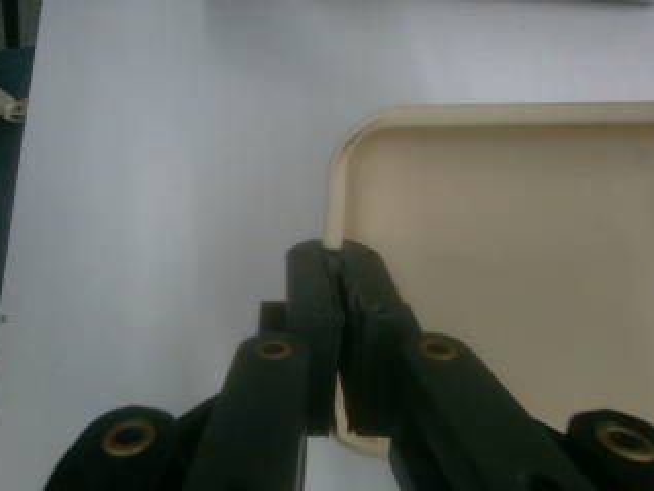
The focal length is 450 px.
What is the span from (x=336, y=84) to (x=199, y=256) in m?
0.117

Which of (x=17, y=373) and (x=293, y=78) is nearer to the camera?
(x=17, y=373)

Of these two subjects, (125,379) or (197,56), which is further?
(197,56)

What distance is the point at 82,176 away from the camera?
19.0 cm

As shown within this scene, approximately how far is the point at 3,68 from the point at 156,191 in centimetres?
15.0

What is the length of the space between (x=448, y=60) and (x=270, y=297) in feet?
0.557

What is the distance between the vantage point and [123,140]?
20.0 centimetres

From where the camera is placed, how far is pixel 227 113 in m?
0.216

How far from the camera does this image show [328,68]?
23.7cm

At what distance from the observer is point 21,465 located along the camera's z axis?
149 mm

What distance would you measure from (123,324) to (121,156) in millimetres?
78

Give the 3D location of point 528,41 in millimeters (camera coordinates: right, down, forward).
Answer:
(118, -120, 273)

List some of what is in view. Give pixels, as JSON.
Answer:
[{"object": "tray", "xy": [530, 254]}]

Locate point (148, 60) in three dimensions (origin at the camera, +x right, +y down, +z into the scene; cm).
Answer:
(-9.1, -9.4, 21.7)

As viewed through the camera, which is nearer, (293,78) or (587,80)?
(293,78)

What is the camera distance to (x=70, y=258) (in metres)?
0.177

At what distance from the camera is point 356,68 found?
24.1 cm

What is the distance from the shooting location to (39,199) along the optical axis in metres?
0.182
